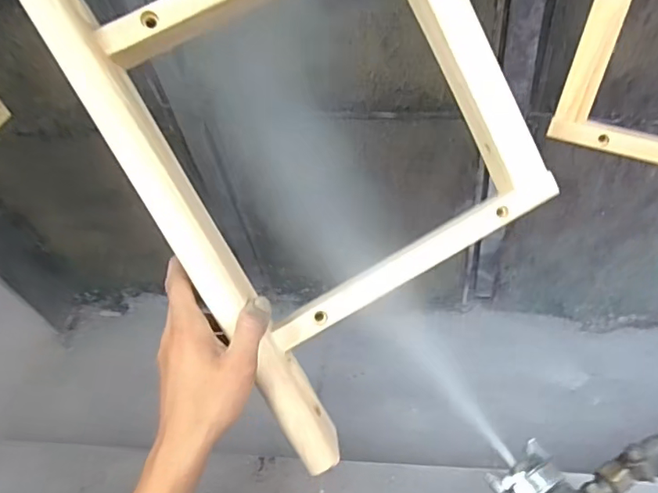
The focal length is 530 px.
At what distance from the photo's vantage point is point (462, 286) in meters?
2.268

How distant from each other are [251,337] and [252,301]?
3.6cm

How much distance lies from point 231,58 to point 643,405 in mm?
1980

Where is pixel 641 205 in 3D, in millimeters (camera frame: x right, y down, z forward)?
(1062, -137, 1742)

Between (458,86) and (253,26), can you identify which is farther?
(253,26)

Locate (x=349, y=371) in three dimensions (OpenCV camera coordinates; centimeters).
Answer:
(9.6, 57.0, 232.8)

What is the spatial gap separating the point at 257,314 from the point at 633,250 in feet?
6.294

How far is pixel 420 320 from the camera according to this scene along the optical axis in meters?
2.304

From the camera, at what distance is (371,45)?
1540 millimetres

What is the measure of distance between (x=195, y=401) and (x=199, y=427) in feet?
0.065

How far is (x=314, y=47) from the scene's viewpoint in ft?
5.005

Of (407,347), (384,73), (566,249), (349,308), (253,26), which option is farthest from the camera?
(407,347)

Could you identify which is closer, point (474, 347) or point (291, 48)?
point (291, 48)

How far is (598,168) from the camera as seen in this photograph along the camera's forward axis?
5.624ft

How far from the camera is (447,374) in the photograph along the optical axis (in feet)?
7.711

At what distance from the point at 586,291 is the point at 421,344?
730mm

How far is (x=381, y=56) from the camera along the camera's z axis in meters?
1.559

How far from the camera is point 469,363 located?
2.337 meters

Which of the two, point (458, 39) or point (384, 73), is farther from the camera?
point (384, 73)

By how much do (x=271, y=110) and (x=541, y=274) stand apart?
48.64 inches

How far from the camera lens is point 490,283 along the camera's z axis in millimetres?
2191

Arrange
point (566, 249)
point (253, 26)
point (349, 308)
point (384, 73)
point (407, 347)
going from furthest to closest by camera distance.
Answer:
point (407, 347)
point (566, 249)
point (384, 73)
point (253, 26)
point (349, 308)

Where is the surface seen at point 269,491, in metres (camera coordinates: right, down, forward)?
(-0.171, 0.718, 1.490)
